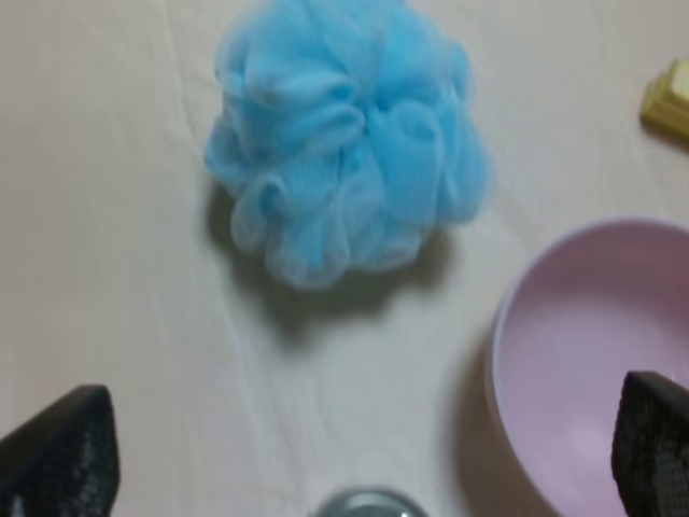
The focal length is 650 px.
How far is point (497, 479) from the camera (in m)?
0.341
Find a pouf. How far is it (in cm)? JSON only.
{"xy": [345, 134], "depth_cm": 26.6}
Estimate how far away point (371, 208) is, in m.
0.285
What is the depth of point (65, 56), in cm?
36.8
